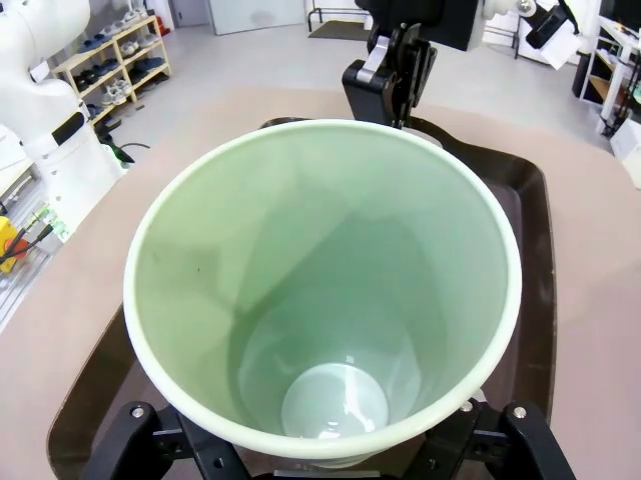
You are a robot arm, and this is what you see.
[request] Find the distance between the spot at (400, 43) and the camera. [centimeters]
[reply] It's about 19.5 centimeters away.
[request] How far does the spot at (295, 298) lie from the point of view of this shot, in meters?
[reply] 0.151 meters.
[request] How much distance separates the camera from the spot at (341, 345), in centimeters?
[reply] 17.0 centimeters from the camera.
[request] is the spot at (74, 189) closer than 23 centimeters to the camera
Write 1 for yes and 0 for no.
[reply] 0
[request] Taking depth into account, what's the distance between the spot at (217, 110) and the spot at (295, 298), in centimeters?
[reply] Roughly 40.0 centimeters.
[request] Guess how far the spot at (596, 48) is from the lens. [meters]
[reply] Its depth is about 1.810 meters.
